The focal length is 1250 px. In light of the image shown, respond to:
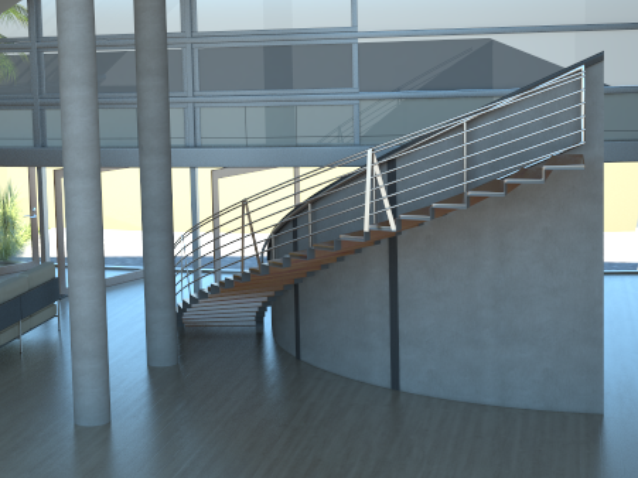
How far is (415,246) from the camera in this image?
44.4 ft

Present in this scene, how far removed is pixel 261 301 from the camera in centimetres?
1554

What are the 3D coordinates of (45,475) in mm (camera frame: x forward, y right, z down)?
(11318, -2469, 2145)

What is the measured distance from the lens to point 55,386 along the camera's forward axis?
14169 millimetres

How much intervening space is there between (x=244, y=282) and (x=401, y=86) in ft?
18.2

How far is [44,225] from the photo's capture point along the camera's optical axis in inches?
763

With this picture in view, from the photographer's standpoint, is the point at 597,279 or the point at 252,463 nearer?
the point at 252,463

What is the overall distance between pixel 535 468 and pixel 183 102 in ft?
29.5

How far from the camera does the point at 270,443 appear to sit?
12202 millimetres

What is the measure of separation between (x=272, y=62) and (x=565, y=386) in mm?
7256

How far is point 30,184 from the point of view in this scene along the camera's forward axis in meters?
21.1

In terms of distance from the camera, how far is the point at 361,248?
45.5 feet

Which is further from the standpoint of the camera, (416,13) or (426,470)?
(416,13)

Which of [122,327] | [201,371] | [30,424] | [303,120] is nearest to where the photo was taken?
[30,424]

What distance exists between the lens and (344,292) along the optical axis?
14297mm

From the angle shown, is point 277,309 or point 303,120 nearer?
point 277,309

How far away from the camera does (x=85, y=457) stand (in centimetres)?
1181

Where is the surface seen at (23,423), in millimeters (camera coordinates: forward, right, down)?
(12835, -3043, 1905)

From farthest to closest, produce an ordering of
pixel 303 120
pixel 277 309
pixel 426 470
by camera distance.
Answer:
1. pixel 303 120
2. pixel 277 309
3. pixel 426 470

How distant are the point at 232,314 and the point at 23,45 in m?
5.87

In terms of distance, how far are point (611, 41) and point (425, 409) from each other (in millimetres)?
7124

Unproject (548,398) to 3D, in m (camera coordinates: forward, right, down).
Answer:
(13.16, 2.31, 1.61)

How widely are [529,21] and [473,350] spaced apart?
6.28m
